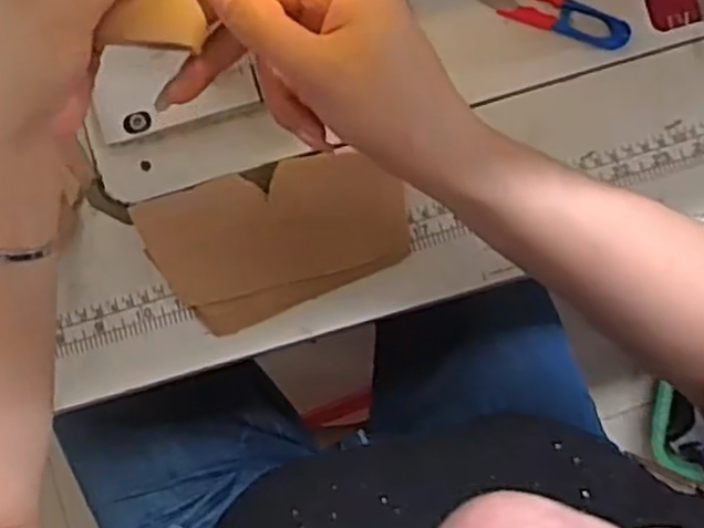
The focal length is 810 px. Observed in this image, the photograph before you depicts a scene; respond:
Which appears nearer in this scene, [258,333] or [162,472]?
[258,333]

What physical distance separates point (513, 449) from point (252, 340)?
19.2cm

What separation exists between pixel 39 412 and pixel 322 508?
6.06 inches

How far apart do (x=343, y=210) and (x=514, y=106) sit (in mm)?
125

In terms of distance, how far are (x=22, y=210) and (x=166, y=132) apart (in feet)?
0.546

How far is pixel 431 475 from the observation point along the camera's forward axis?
0.358m

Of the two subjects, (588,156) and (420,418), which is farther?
(420,418)

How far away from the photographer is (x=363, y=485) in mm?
356

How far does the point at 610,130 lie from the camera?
51.5cm

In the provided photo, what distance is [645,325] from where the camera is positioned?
1.356ft

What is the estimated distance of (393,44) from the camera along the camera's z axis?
0.321m

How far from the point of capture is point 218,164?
1.640ft

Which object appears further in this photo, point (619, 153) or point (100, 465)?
point (100, 465)

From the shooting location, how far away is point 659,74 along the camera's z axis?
52.1 cm

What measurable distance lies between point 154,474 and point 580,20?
43.1 cm

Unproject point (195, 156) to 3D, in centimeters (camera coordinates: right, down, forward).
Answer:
(-9.8, -6.7, 50.1)

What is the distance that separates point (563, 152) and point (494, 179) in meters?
0.179

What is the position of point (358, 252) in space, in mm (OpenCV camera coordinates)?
(3, -7, 500)

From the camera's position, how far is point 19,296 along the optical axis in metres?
0.370

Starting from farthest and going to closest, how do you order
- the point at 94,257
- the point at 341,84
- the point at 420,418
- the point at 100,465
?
the point at 420,418
the point at 100,465
the point at 94,257
the point at 341,84

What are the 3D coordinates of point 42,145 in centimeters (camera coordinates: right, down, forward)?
(-13.4, -5.1, 34.1)

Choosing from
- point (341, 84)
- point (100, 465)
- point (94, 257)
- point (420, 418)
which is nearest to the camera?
point (341, 84)

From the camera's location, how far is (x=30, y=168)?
1.121 feet
